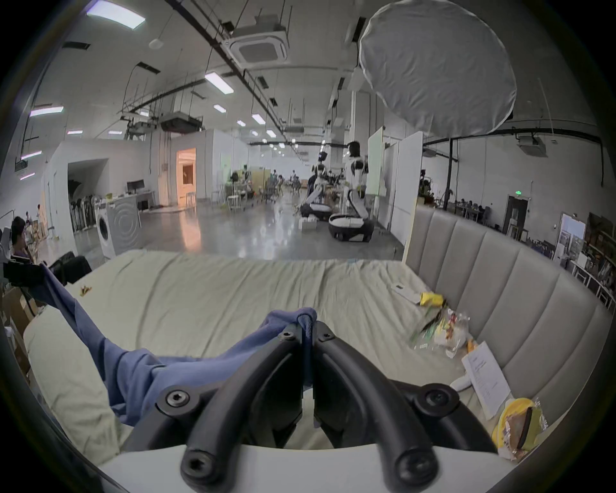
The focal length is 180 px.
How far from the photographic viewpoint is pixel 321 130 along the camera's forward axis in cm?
658.6

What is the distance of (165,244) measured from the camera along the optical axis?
2.42 metres

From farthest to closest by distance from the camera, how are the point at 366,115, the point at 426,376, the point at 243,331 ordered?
the point at 366,115
the point at 243,331
the point at 426,376

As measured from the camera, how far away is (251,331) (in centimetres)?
48.9

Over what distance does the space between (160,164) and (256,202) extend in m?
4.44

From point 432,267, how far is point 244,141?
7994 millimetres

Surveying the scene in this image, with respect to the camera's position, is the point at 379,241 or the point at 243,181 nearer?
the point at 379,241

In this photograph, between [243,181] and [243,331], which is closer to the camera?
[243,331]

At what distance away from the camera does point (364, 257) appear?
221.5 cm

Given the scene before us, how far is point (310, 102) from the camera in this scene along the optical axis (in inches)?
227.10

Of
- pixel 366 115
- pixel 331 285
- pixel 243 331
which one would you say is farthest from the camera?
pixel 366 115

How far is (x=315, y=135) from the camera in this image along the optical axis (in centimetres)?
661.9

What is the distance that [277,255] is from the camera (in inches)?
88.68

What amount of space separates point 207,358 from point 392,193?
359.3 cm

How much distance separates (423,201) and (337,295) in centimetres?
69.1

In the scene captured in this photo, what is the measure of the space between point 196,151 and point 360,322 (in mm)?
7674

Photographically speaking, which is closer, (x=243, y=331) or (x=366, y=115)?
(x=243, y=331)

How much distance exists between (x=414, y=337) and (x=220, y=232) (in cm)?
339.5

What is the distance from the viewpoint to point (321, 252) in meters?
2.38

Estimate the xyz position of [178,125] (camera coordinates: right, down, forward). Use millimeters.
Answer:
(-4681, -4388, 4504)

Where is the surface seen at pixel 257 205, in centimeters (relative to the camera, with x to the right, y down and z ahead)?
(-165.2, -136.5, 572.6)

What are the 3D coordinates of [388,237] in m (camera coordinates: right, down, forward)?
(1.431, -0.158, 3.033)

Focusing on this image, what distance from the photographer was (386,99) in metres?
0.74
